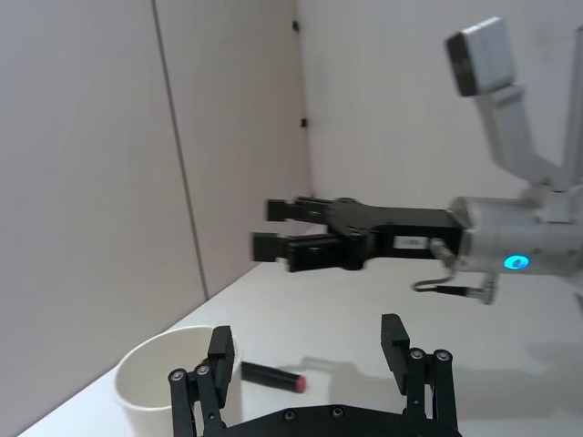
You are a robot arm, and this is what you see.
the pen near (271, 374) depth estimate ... 0.377 m.
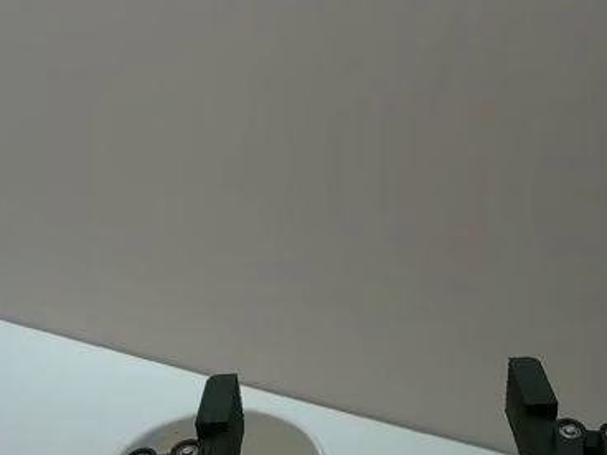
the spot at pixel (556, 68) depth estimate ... 0.334 m.
